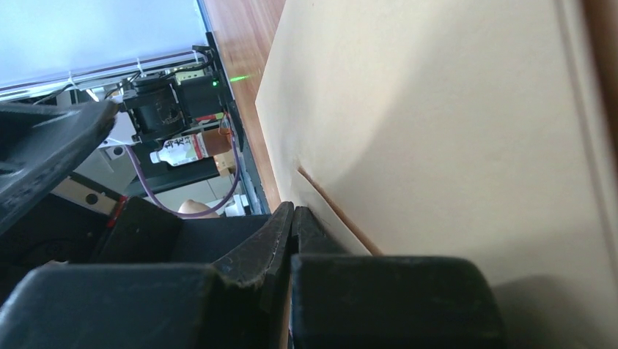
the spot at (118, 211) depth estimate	17.8 cm
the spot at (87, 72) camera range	74.4 cm
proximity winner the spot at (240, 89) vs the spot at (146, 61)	the spot at (240, 89)
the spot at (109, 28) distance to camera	67.3 cm
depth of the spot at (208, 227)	19.0 cm
